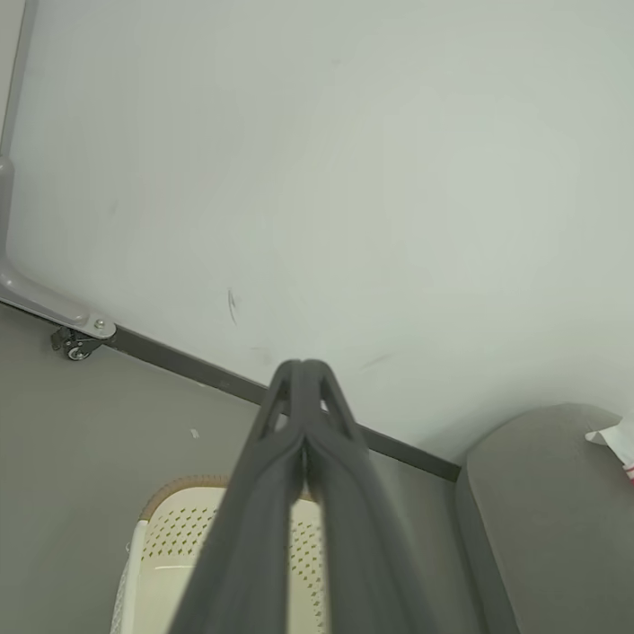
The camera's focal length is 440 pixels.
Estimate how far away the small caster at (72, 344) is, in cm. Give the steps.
Actual span ≈ 6.1 cm
Opposite edges: (50, 337), (92, 352)
Span in the image = sqrt((92 - 50)^2 + (352 - 337)^2) = 45 px
Depth = focal length * actual span / span in the image = 440 * 6.1 / 45 = 59.6 cm
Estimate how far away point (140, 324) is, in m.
0.692
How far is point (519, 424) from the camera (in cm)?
73.9
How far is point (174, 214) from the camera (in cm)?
58.6
